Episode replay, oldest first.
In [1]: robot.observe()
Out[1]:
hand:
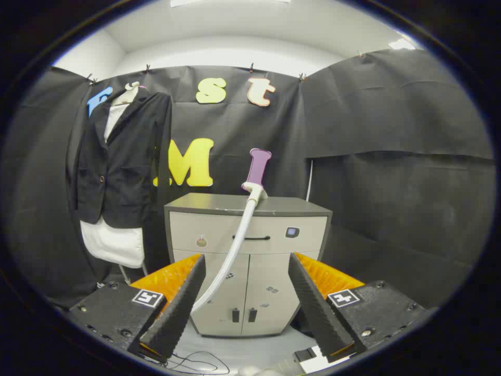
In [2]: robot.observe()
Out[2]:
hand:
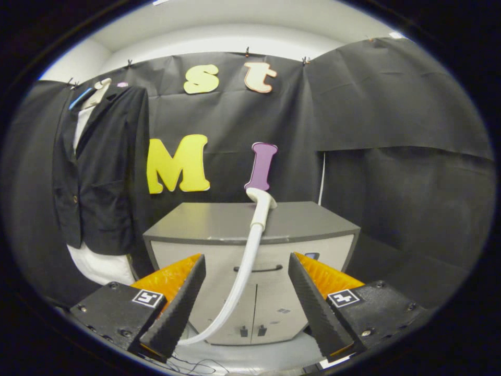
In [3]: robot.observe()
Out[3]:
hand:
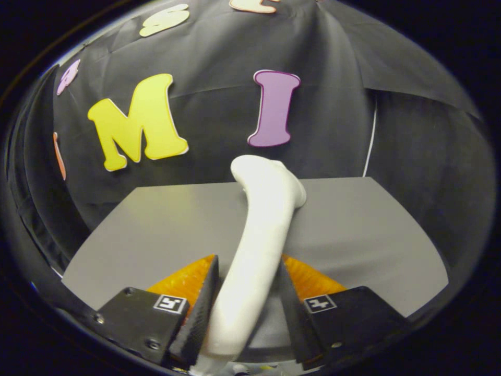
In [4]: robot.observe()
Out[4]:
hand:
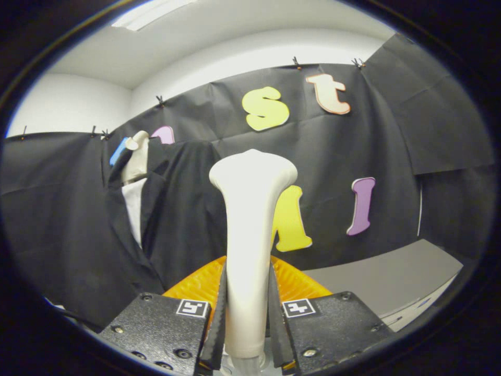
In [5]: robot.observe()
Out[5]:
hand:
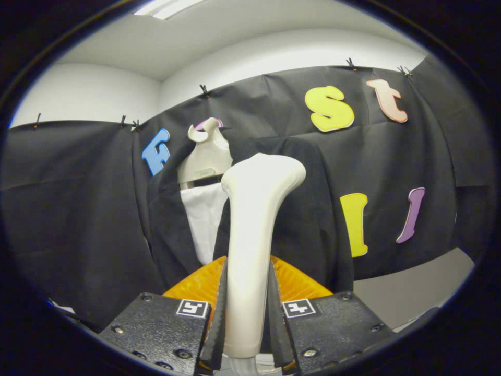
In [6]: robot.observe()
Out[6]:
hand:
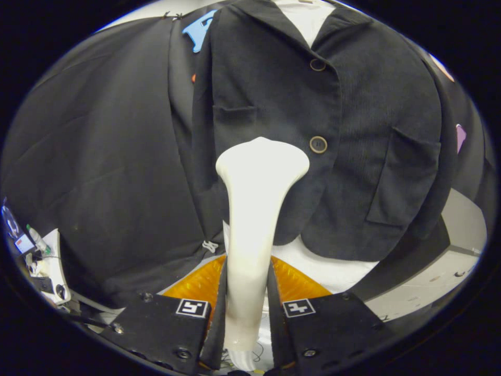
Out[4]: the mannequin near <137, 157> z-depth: 35.7 cm
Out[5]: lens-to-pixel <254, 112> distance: 68.5 cm
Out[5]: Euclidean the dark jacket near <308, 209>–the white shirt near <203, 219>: 17.5 cm
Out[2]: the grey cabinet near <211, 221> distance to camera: 43.3 cm
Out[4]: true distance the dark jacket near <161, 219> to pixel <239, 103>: 66.3 cm
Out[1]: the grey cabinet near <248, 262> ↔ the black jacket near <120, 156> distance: 60.5 cm
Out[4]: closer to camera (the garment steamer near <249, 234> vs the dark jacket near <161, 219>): the garment steamer
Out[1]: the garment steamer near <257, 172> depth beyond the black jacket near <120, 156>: 54.4 cm
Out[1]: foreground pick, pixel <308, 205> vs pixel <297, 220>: pixel <297, 220>
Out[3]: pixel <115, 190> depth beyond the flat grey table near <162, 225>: 29.6 cm
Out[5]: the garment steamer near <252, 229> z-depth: 12.3 cm
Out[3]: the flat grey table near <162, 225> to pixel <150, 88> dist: 45.7 cm
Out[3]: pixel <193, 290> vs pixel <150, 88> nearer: pixel <193, 290>
